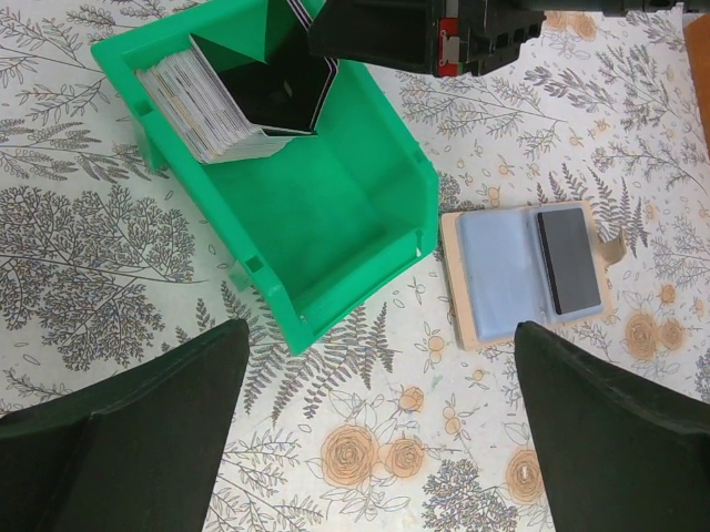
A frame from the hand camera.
I'd like the distance from the camera to the spot at (614, 305).
(A) 0.409 metres (B) 0.237 metres
(A) 0.409 metres

Can you tell how much farther the camera is from the spot at (685, 351) than from the spot at (17, 102)?
(A) 0.147 metres (B) 0.055 metres (C) 0.090 metres
(A) 0.147 metres

How far from the camera would you say the spot at (548, 452) is?
(A) 0.117 metres (B) 0.024 metres (C) 0.053 metres (D) 0.011 metres
(A) 0.117 metres

Where along the depth axis is the spot at (389, 477), counting from the camera?
(A) 0.322 metres (B) 0.182 metres (C) 1.008 metres (D) 0.569 metres
(A) 0.322 metres

depth from camera for the spot at (679, 177)
(A) 0.226 metres (B) 0.462 metres
(B) 0.462 metres

Could you check if the spot at (212, 28) is closer to the camera than 0.2 metres?
(A) Yes (B) No
(B) No

What is the Euclidean distance between the spot at (614, 305) and the spot at (17, 102)?
(A) 0.689 metres (B) 0.459 metres
(B) 0.459 metres

